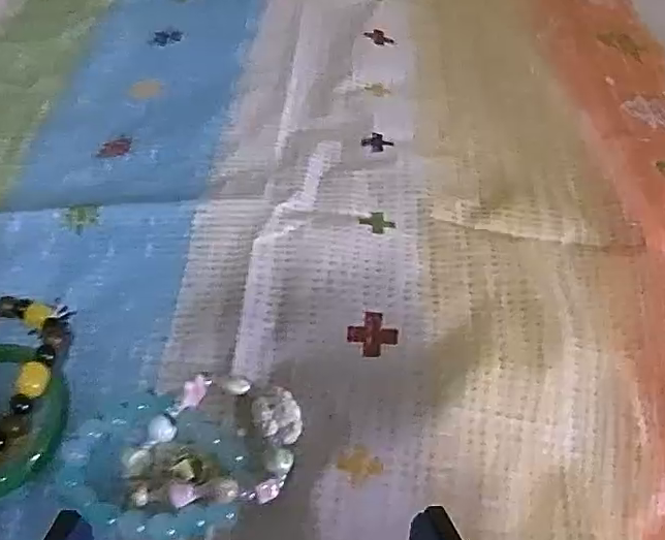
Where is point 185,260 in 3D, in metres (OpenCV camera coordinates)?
(-0.064, -0.005, 0.275)

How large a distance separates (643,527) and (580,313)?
3.68 inches

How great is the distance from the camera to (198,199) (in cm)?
29.8

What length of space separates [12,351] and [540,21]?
0.411 m

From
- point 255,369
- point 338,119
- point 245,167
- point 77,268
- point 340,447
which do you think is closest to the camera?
point 340,447

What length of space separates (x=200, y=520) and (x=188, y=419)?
41 mm

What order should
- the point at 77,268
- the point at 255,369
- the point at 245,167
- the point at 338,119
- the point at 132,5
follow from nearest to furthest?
the point at 255,369 → the point at 77,268 → the point at 245,167 → the point at 338,119 → the point at 132,5

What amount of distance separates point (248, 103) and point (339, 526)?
0.237 metres

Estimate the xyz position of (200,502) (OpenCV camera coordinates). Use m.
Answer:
(-0.045, 0.079, 0.204)

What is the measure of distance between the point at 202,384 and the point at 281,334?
3.8 centimetres

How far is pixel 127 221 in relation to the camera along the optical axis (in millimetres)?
291

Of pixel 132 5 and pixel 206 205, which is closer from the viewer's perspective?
pixel 206 205

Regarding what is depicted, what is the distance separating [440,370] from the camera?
0.788 feet

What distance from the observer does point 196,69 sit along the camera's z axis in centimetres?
37.4

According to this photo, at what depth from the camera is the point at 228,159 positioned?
0.317 meters

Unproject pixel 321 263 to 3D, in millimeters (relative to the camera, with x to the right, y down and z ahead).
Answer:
(-5, -3, 271)

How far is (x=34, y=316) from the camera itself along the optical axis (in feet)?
0.837

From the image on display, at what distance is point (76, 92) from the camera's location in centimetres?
36.6

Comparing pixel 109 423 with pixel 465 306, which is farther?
pixel 465 306

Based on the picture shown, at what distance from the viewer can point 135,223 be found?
0.951ft

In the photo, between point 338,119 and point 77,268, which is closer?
point 77,268

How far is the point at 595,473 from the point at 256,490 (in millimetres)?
127

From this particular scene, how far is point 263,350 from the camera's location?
24.6cm
